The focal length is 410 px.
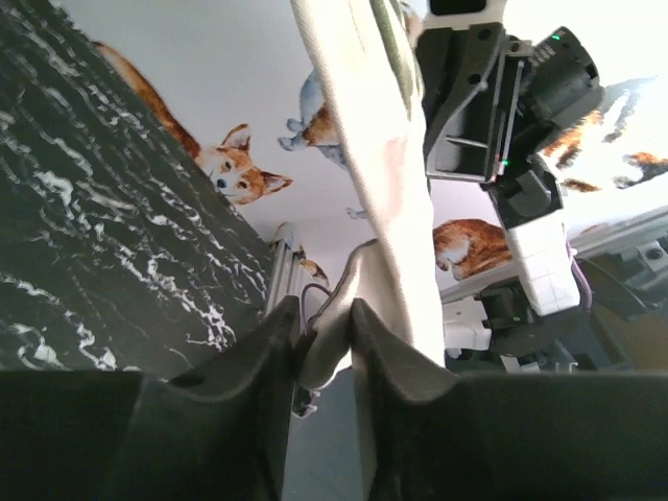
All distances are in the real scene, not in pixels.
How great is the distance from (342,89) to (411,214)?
0.05 meters

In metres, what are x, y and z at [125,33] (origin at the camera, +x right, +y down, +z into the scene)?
(-0.323, -0.355, 0.651)

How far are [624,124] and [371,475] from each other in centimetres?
82.3

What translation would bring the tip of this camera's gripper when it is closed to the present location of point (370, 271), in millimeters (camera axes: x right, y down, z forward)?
(17, -12, 2)

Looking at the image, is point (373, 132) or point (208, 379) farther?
point (373, 132)

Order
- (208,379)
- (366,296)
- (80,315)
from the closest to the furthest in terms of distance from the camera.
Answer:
(208,379), (366,296), (80,315)

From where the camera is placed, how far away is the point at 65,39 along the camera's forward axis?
21.54 inches

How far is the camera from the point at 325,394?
772 mm

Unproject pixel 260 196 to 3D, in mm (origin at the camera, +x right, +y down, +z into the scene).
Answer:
(-132, -116, 824)

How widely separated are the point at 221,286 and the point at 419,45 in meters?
0.46

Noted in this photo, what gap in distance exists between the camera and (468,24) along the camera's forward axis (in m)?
0.27

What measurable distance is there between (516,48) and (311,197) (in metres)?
0.57

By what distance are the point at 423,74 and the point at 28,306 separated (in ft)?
1.27

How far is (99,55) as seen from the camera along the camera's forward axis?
0.59 metres

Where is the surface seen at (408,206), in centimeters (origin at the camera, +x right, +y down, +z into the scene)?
(2.9, -1.7, 14.2)

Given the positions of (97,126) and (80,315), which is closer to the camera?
(80,315)

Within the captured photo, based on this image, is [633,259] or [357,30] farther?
[633,259]

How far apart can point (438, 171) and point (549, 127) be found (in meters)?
0.18

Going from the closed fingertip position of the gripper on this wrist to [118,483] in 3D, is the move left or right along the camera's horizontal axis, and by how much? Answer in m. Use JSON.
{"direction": "left", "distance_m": 0.016}

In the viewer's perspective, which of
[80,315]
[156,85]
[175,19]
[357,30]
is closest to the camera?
[357,30]

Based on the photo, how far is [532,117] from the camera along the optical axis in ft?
1.15

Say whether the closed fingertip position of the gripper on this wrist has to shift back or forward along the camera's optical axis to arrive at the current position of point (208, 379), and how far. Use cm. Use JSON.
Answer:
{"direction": "back", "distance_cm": 7.5}

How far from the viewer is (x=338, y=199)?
81.9cm

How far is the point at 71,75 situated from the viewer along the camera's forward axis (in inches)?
20.84

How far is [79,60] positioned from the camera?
0.56 meters

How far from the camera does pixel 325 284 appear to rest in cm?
94.7

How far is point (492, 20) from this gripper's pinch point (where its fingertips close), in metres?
0.24
